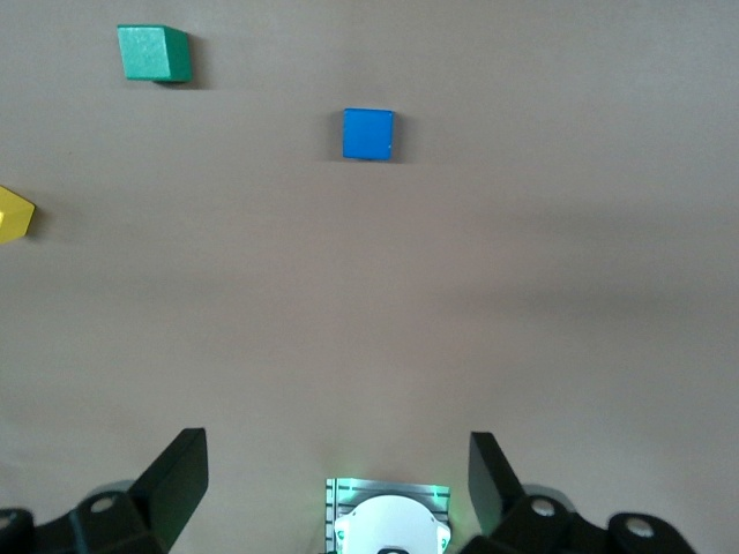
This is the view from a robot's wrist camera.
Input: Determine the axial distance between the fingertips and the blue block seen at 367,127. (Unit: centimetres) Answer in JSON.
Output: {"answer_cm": 32.3}
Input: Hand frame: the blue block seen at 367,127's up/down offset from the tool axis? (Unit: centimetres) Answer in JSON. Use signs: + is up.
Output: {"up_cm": 18.1}
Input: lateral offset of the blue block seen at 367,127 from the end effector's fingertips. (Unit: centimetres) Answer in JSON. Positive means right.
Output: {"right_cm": 0.9}
